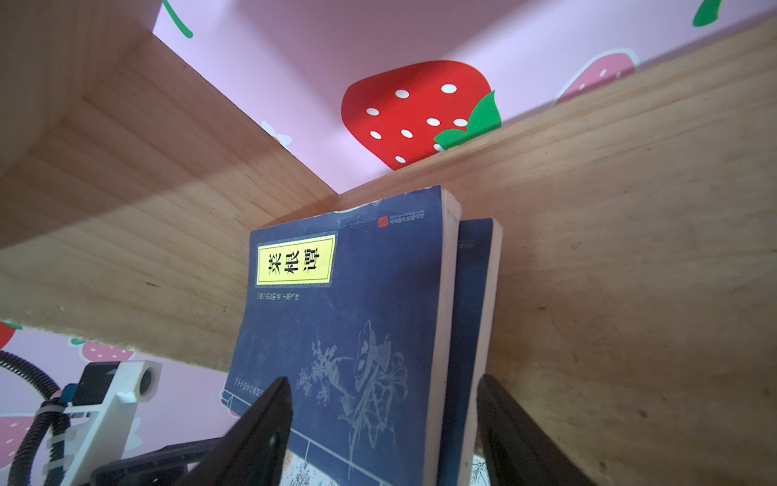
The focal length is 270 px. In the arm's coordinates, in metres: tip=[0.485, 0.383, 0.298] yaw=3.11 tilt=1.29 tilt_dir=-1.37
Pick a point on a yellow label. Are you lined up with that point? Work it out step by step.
Yellow label: pixel (292, 262)
Where the gripper would land if lowered vertically: (414, 405)
Gap right in the image ≈ -0.079 m
Gap up in the image ≈ 0.088 m
Image right, in the arm's axes = (cos(yaw), sin(yaw)) = (cos(3.11), sin(3.11)) = (-1.000, 0.032)
Image up, in the arm's axes = (-sin(yaw), cos(yaw)) = (-0.032, -1.000)
Move = gap right × image right + gap up × image up = -0.079 × (-1.000, 0.032) + 0.088 × (-0.032, -1.000) = (0.076, -0.091) m
Target = tip + move = (0.485, 0.383) + (0.076, -0.091) = (0.561, 0.292) m
Length of the move = √(0.076² + (-0.091)²) = 0.119 m
Lined up (within 0.02 m)? 0.119 ≥ 0.02, so no
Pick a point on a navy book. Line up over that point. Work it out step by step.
Navy book: pixel (478, 254)
Where the gripper would land if lowered vertically: (414, 405)
Gap right in the image ≈ 0.037 m
Gap up in the image ≈ 0.053 m
Image right, in the arm's axes = (cos(yaw), sin(yaw)) = (cos(3.11), sin(3.11)) = (-1.000, 0.032)
Image up, in the arm's axes = (-sin(yaw), cos(yaw)) = (-0.032, -1.000)
Move = gap right × image right + gap up × image up = 0.037 × (-1.000, 0.032) + 0.053 × (-0.032, -1.000) = (-0.039, -0.052) m
Target = tip + move = (0.485, 0.383) + (-0.039, -0.052) = (0.446, 0.331) m
Length of the move = √((-0.039)² + (-0.052)²) = 0.065 m
Lined up before moving (within 0.02 m)? 0.065 ≥ 0.02, so no
